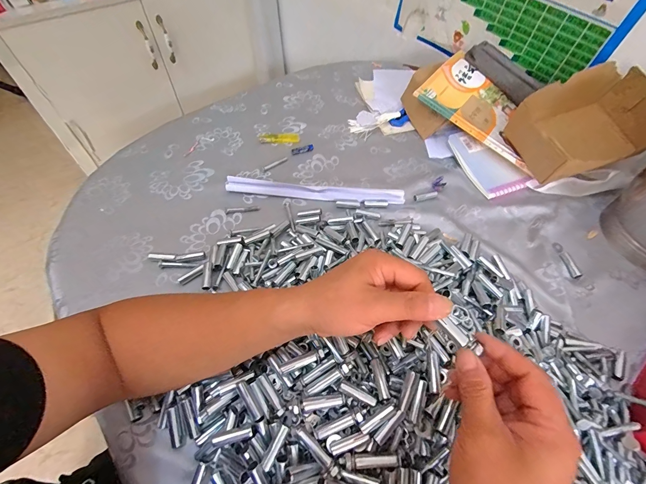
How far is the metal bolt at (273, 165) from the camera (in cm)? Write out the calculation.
Opposite edges: (262, 171), (288, 157)
Physical size ≈ 5.3 cm
Size in the image = √((288 - 262)² + (171 - 157)²) = 30 px
Focal length ≈ 310 px
Depth = focal length · physical size / size in the image = 310 · 5.3 / 30 = 54.8 cm
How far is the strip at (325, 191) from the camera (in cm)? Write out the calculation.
Opposite edges: (225, 184), (405, 199)
Physical size ≈ 30.5 cm
Size in the image = √((405 - 225)² + (199 - 184)²) = 181 px
Depth = focal length · physical size / size in the image = 310 · 30.5 / 181 = 52.2 cm
